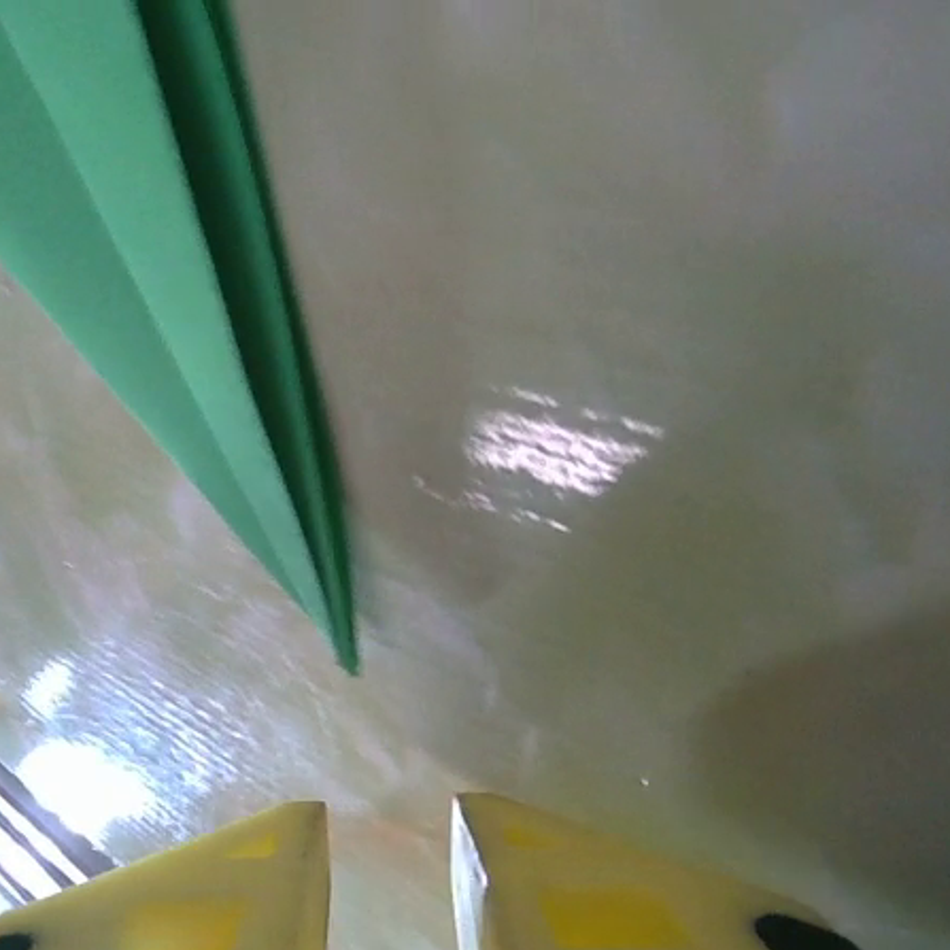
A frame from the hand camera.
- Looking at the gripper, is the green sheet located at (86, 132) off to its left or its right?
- Left
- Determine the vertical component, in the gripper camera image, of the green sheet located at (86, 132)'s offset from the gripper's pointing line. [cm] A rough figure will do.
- Up 7 centimeters
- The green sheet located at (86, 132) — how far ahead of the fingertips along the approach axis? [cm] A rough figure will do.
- 4 centimeters
